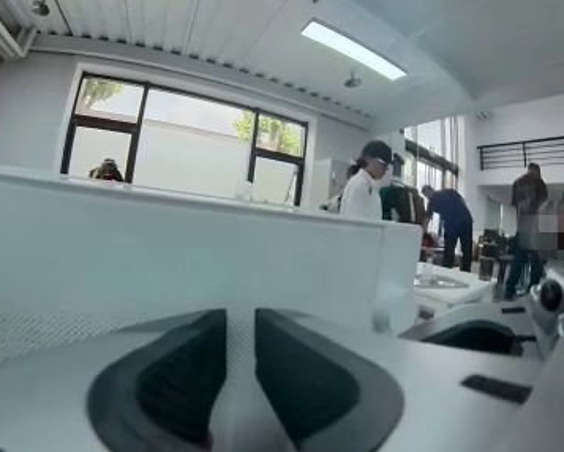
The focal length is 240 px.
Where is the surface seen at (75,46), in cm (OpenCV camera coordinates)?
(-236.3, -207.2, 164.7)

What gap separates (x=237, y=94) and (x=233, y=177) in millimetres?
1192

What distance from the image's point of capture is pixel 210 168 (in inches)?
122.10

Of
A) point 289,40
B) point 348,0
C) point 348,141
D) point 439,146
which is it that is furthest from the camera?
point 439,146

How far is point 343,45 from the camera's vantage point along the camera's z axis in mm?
1696

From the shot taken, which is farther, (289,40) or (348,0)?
(289,40)

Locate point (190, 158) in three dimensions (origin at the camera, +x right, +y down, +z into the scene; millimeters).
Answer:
(-1216, -893, 2934)

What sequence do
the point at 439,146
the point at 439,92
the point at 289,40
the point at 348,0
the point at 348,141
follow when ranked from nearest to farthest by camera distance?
the point at 348,0 < the point at 289,40 < the point at 439,92 < the point at 348,141 < the point at 439,146

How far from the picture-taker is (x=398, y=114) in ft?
11.707

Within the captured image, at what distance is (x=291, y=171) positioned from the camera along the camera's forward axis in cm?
378.8

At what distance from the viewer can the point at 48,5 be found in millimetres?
1035

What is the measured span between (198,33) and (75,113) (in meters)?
1.838

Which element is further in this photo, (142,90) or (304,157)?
(304,157)

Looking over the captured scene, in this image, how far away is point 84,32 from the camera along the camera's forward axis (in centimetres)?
160.0

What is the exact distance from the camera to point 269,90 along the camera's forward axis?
118.94 inches

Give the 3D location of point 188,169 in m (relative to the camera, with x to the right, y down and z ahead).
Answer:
(-1.237, -0.741, 2.948)

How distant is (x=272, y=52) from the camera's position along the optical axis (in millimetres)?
2372

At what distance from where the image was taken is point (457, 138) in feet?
19.290

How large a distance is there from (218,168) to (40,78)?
8.652 feet

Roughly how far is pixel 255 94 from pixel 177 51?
1212 mm

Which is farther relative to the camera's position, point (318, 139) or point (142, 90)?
point (318, 139)

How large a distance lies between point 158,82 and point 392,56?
291.5 cm

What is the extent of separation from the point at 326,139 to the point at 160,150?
2.572m
